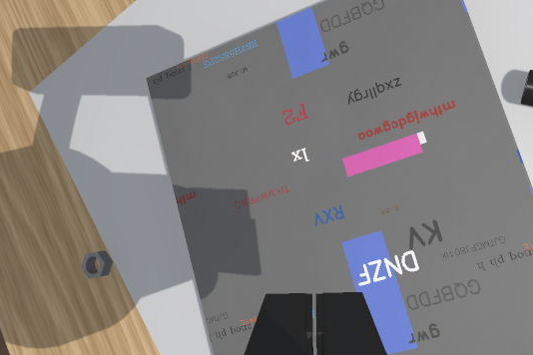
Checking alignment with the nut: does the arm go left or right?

Left, I think.

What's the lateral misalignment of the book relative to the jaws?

Approximately 2.4cm to the right.

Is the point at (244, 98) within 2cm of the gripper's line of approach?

no

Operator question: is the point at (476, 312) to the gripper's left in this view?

no

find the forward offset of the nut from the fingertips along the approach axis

Still 15.3cm.

